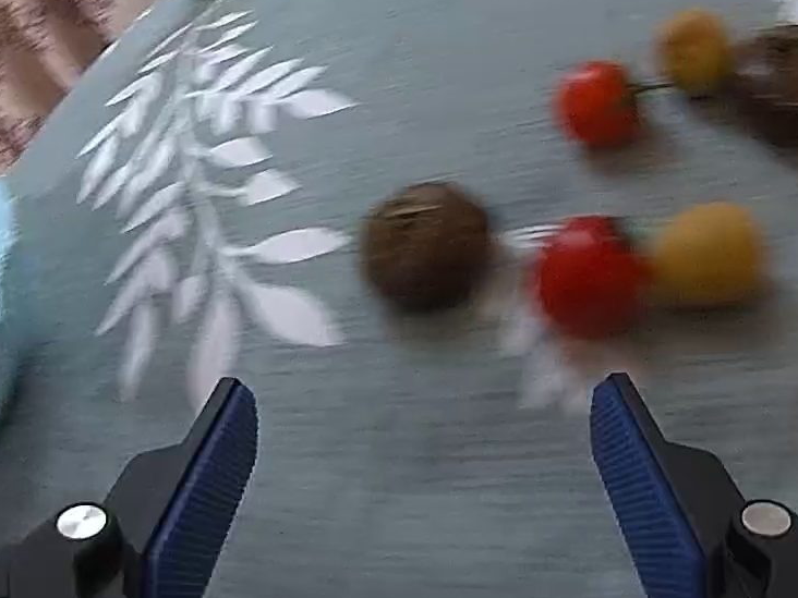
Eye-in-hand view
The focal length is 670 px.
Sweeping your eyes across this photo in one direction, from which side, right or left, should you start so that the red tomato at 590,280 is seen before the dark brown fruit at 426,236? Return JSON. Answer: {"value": "right"}
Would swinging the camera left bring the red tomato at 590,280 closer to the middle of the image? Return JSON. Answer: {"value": "no"}
